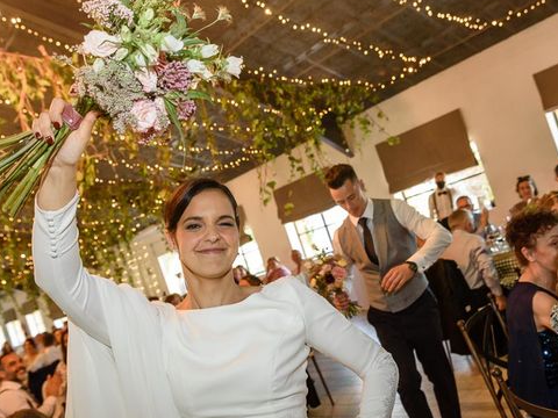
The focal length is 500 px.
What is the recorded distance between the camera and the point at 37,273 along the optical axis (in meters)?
1.15

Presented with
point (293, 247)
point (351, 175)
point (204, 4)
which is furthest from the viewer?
point (293, 247)

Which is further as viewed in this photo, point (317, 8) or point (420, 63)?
point (420, 63)

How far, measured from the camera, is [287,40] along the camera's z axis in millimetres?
6958

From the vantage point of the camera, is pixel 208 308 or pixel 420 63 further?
pixel 420 63

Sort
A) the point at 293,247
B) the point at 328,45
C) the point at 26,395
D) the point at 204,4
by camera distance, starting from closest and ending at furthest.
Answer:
the point at 26,395 → the point at 204,4 → the point at 328,45 → the point at 293,247

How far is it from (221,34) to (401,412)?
16.7 ft

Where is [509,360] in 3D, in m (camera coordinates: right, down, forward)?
(1.01, 0.66, 2.15)

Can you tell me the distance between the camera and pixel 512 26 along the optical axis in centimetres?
736

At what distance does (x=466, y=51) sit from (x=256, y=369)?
7.80 metres

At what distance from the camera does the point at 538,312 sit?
78.0 inches

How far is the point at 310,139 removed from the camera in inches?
345

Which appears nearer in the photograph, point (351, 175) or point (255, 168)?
point (351, 175)

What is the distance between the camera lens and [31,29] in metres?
6.14

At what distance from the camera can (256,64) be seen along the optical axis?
7.28m

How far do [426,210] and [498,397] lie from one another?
6.96 m

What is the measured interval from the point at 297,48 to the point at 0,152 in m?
6.20

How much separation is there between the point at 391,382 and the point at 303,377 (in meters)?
0.25

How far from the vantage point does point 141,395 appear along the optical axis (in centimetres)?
129

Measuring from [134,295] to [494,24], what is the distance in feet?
24.6

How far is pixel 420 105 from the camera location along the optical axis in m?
8.65

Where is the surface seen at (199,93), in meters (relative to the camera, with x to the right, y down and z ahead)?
(-0.21, -0.31, 1.36)

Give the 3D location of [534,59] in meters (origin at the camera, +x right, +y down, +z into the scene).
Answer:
(3.76, -2.20, 7.37)
